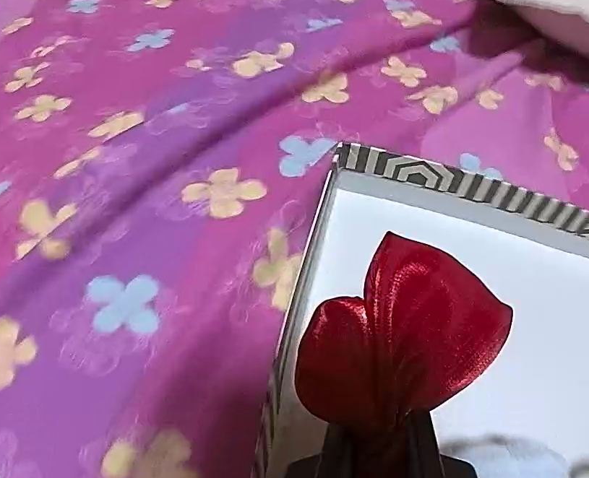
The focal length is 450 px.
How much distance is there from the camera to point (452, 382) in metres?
0.106

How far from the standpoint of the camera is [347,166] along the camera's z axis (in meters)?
0.235

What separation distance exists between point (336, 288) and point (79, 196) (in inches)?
5.93

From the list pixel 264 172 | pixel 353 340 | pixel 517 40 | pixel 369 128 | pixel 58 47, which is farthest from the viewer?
pixel 517 40

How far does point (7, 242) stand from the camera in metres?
0.212

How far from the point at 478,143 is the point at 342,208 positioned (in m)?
0.124

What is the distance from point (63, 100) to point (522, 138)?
35.4cm

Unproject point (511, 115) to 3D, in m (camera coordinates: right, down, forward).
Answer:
(0.166, -0.104, 0.315)

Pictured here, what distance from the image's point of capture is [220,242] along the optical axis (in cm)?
23.2

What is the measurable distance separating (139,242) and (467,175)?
0.176 m

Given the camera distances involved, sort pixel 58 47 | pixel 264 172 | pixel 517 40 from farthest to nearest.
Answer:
pixel 517 40 > pixel 58 47 > pixel 264 172

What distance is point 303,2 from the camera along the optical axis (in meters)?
0.403

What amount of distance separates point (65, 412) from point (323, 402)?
0.138 metres

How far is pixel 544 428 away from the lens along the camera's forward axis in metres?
0.173

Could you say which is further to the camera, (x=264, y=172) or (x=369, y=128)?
(x=369, y=128)

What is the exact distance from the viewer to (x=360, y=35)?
0.337 meters

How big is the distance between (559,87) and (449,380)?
14.76 inches

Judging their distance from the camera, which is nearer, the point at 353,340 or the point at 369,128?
the point at 353,340

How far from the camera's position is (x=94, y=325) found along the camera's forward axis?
0.660 ft

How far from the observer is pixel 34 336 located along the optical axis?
0.194 m

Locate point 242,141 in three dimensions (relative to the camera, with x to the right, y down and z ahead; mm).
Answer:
(-33, -61, 272)

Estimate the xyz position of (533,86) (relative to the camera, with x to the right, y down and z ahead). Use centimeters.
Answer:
(20.7, -14.8, 34.6)

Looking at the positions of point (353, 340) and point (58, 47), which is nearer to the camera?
point (353, 340)
